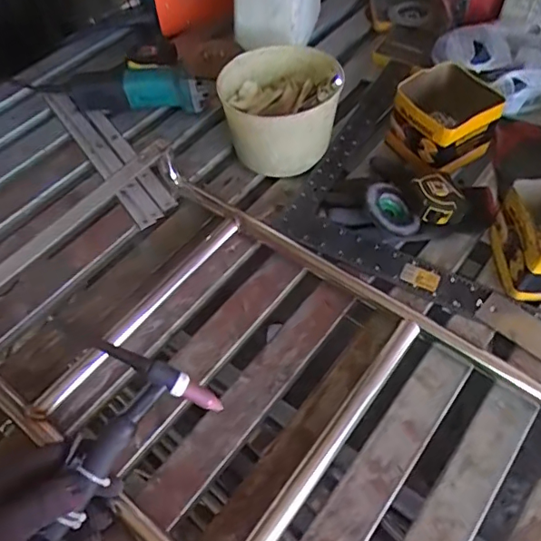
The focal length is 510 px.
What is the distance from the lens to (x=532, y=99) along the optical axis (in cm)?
79.9

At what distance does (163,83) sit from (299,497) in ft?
2.20

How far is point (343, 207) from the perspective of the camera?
0.69 m

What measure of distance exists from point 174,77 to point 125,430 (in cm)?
55.1

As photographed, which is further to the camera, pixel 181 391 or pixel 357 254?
pixel 357 254

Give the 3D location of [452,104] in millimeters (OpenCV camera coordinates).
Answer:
(282, -257, 797)

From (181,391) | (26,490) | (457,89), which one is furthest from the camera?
(457,89)

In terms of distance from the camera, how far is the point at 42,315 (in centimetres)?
64.9

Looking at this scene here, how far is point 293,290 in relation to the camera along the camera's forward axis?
650 mm

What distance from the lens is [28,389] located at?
23.07 inches

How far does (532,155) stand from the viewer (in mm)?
761

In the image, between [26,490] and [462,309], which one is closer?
[26,490]

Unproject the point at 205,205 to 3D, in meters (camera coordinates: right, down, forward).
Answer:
(-0.091, -0.091, 0.718)

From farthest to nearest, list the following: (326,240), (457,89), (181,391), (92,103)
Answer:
(92,103), (457,89), (326,240), (181,391)

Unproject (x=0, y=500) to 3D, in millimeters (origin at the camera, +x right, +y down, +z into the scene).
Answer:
(-221, 188, 420)

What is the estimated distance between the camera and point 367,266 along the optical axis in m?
0.66

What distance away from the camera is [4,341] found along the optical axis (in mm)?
627

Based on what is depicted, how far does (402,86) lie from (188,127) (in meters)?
0.34

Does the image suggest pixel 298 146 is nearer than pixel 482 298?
No

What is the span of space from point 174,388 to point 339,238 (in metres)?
0.31

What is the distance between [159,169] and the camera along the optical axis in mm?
698

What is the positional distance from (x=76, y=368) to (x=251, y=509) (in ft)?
0.79

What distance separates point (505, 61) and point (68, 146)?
2.184ft
